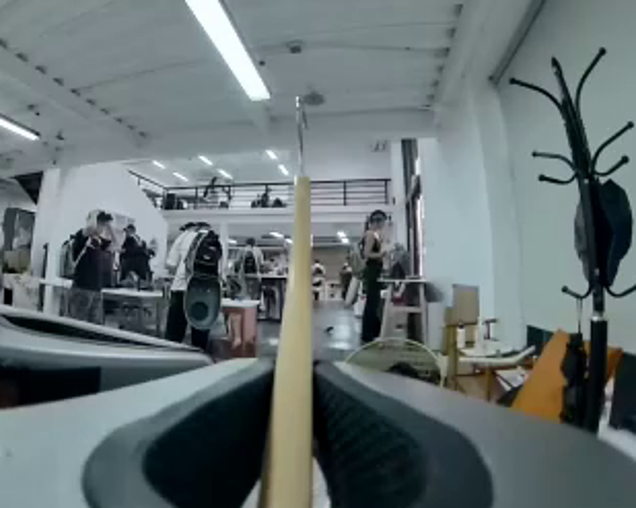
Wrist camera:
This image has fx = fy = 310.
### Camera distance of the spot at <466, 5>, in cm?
Close to 165.0cm.

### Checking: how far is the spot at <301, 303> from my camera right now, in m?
Close to 0.128m.

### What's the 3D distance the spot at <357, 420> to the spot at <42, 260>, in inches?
Close to 238.5in.

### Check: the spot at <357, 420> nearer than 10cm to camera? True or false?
True.

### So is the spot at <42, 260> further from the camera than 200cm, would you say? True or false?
True.

